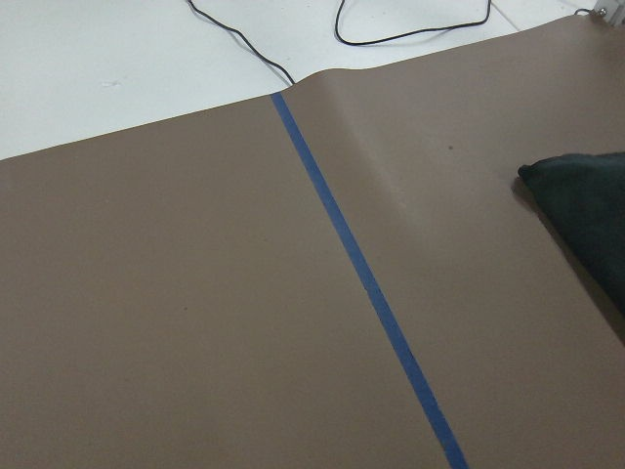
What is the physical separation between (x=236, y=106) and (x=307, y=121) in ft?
0.22

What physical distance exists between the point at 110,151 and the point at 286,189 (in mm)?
154

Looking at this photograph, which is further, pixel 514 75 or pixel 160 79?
pixel 160 79

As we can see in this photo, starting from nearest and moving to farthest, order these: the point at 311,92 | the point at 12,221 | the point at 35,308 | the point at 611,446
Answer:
the point at 611,446 → the point at 35,308 → the point at 12,221 → the point at 311,92

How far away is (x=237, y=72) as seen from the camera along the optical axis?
1.954 feet

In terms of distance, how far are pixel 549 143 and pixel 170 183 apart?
0.33 metres

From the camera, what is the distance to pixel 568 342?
0.994 feet

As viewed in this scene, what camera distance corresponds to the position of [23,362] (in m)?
0.29

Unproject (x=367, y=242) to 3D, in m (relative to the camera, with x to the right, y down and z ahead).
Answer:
(0.041, 0.004, 0.341)

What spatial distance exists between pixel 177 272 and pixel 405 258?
0.546 feet

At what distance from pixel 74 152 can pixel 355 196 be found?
238 mm

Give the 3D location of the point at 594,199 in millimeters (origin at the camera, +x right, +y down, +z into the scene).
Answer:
(219, -29, 353)

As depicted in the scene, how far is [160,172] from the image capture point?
372 mm

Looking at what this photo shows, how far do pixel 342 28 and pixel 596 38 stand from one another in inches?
12.69

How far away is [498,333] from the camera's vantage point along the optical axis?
305 mm

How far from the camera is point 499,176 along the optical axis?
1.236 ft

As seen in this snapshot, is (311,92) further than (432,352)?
Yes

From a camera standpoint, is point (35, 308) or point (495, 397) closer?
point (495, 397)

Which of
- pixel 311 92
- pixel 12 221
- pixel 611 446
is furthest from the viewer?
pixel 311 92

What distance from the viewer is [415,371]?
292 mm

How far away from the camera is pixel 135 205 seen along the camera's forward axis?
14.00 inches

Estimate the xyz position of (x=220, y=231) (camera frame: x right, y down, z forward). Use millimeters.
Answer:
(-70, -5, 345)

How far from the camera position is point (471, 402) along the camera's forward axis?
0.28 metres
